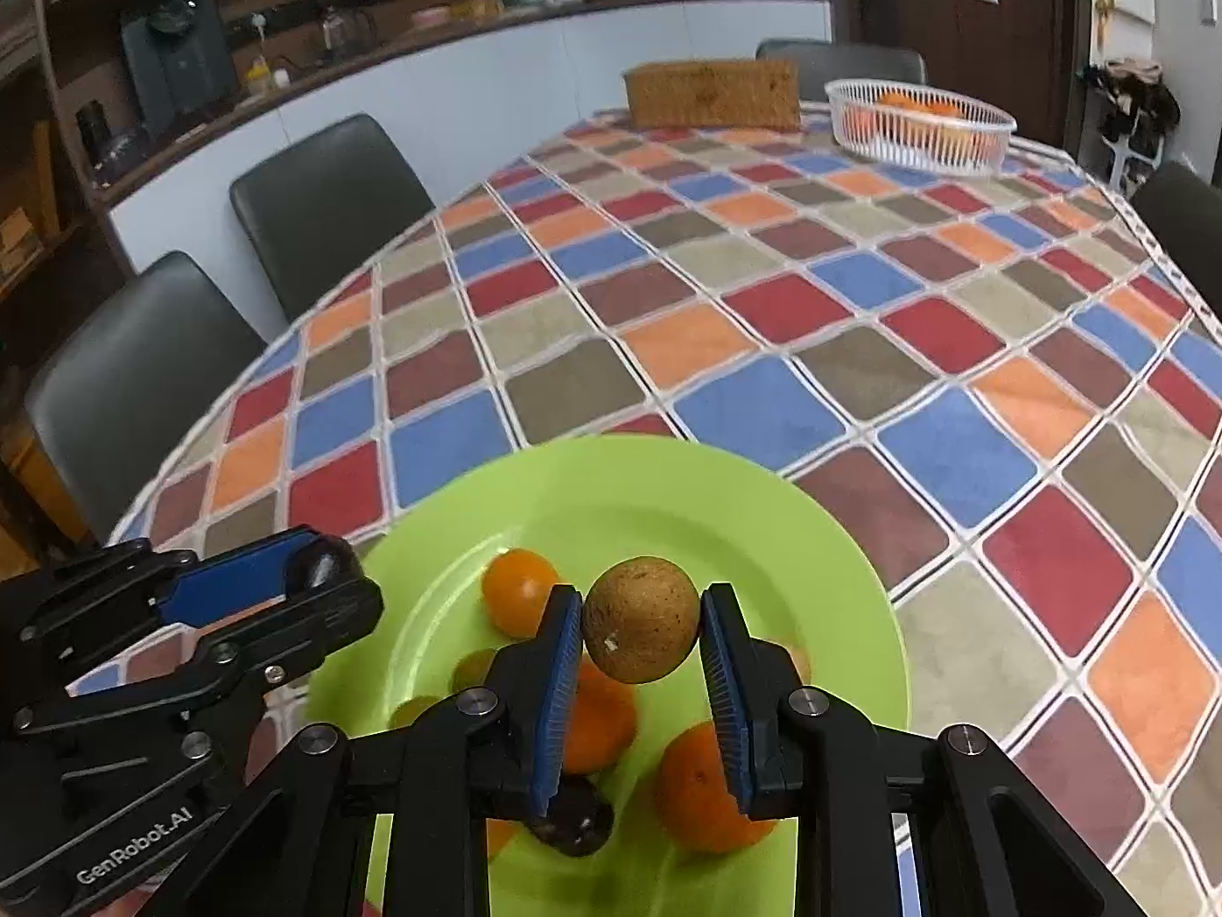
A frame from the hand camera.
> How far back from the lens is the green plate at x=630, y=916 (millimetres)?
Approximately 115 mm.
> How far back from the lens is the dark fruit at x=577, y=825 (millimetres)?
Approximately 127 mm.
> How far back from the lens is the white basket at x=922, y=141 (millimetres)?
Approximately 500 mm.
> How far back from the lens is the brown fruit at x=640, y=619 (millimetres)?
Approximately 109 mm.
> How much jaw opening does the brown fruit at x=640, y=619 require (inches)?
Close to 1.0 in.
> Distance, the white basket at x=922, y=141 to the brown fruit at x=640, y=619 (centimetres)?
I get 65.6 cm.
